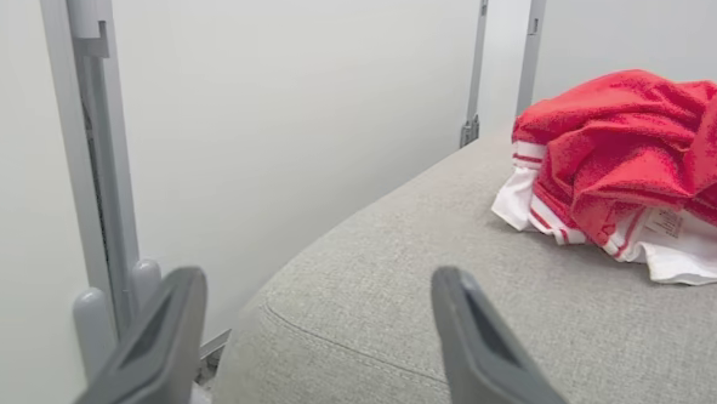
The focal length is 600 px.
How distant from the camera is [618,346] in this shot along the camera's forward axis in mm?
329

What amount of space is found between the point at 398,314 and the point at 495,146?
383 mm

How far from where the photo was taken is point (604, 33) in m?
1.385

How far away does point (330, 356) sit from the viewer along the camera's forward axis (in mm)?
369

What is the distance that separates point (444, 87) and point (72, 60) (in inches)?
37.73

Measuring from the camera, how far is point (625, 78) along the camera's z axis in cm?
42.8

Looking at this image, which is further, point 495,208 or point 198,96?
point 198,96

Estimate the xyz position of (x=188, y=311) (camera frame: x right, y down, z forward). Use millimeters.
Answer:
(-27, 17, 92)

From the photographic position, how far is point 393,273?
0.416m

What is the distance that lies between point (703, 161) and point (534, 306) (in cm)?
13.6

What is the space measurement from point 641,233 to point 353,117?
2.282ft

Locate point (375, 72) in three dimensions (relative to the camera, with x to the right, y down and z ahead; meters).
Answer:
(0.031, -0.232, 1.079)

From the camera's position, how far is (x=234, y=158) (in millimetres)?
783

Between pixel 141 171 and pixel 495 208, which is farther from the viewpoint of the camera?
pixel 141 171

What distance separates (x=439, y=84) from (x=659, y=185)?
100.8 centimetres

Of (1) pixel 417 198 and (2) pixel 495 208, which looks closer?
(2) pixel 495 208

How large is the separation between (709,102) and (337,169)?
693mm

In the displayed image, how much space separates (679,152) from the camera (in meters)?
0.384

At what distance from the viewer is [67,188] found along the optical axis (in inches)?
22.27

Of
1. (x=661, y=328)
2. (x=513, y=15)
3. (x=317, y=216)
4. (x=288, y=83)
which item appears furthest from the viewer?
(x=513, y=15)

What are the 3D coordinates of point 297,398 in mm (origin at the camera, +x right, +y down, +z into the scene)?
(-38, 125, 371)

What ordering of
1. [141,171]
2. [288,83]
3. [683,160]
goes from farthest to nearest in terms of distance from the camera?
[288,83] → [141,171] → [683,160]

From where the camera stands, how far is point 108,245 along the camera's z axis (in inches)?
24.92
